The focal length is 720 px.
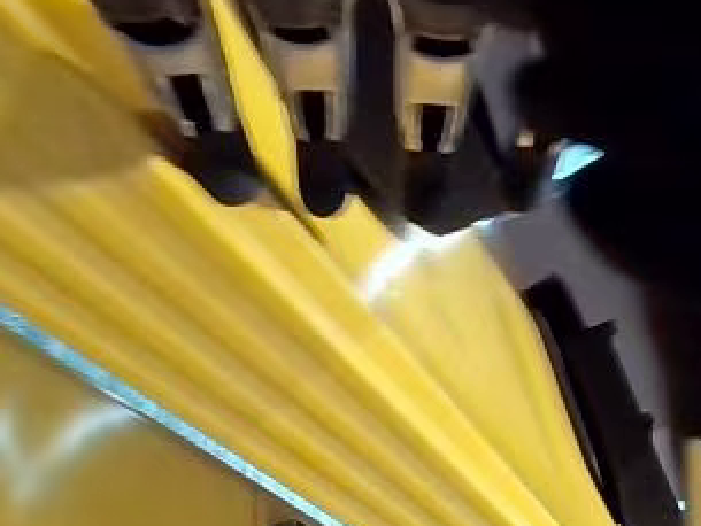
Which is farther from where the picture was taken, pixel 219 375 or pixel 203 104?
pixel 219 375

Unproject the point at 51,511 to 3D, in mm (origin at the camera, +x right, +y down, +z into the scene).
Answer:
(-258, 213, 603)

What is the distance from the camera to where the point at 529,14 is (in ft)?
0.215

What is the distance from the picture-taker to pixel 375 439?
0.693ft

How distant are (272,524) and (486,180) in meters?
0.716

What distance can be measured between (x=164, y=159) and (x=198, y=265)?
0.028 metres

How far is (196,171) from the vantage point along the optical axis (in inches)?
6.15

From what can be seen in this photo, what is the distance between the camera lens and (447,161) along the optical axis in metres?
0.191

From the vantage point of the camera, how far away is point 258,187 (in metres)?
0.161

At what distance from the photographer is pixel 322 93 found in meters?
0.131

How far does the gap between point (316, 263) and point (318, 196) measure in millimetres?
26

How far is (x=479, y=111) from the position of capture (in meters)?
0.197

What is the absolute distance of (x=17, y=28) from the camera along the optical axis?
139 millimetres

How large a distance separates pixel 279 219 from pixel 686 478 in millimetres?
114

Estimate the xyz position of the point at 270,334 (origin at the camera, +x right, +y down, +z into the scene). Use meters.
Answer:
(-0.021, 0.018, 0.186)

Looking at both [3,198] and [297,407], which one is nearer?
[3,198]

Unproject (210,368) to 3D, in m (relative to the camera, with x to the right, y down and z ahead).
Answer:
(-0.037, 0.028, 0.191)

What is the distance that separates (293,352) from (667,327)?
11.2 cm

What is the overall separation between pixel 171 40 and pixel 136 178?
0.182 ft

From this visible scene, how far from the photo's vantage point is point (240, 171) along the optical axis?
153mm

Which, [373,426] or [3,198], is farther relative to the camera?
[373,426]
